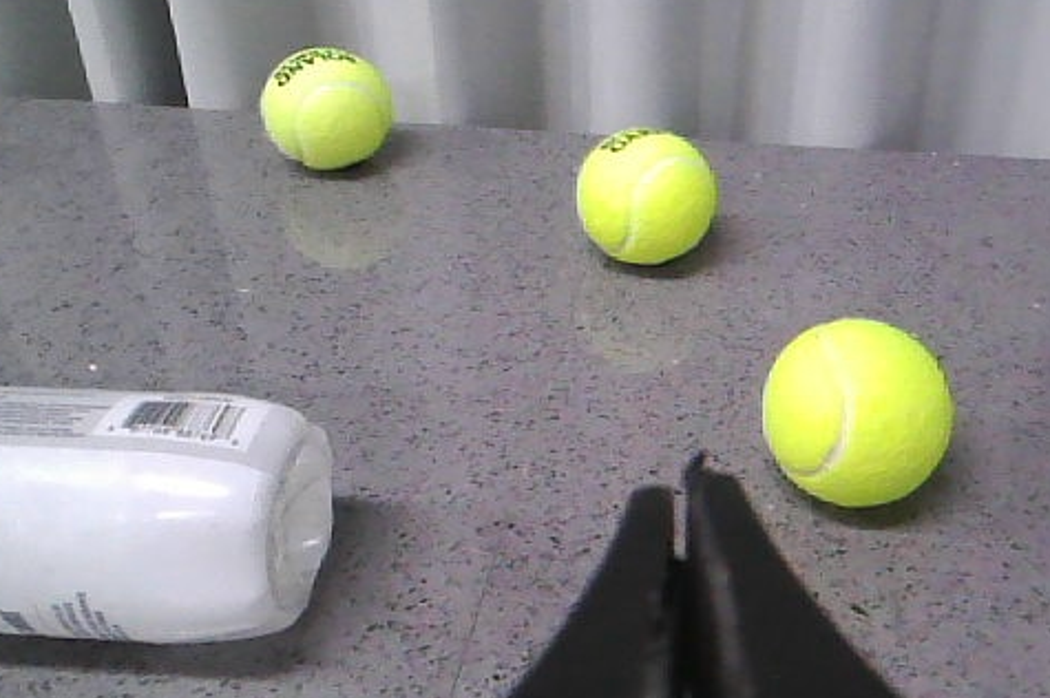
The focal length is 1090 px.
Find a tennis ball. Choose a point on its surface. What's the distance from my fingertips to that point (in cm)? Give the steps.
Where the fingertips would meet: at (695, 562), depth ≈ 11.7 cm
Tennis ball: at (858, 405), depth ≈ 36.6 cm
Ahead = object depth - fingertip depth = 36.6 - 11.7 = 24.9 cm
Right of the fingertips ≈ 6.1 cm
Down from the fingertips ≈ 1.6 cm
Straight-line distance = √(ahead² + right² + down²) = √(24.9² + 6.1² + 1.6²) = 25.7 cm
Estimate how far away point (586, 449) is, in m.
0.421
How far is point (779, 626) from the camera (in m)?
0.083
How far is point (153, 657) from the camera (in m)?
0.334
